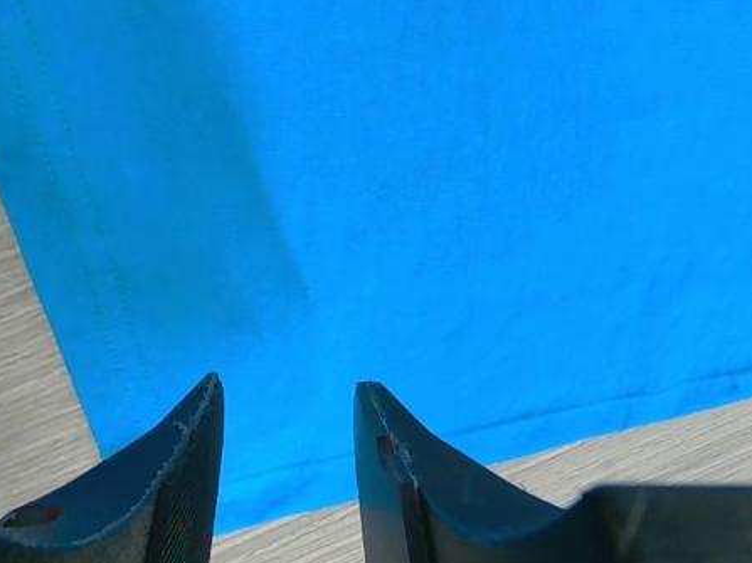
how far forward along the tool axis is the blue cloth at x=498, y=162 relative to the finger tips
65mm.
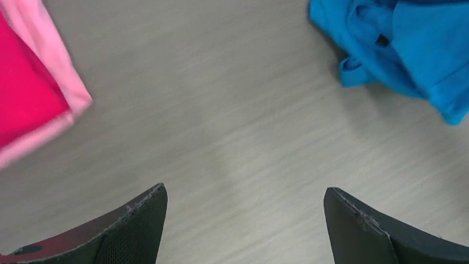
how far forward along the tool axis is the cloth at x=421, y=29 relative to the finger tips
235mm.
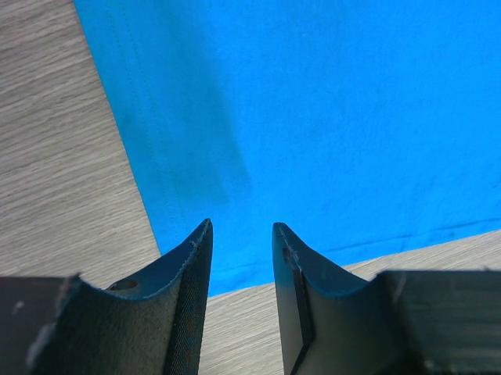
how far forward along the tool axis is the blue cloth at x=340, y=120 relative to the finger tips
65mm.
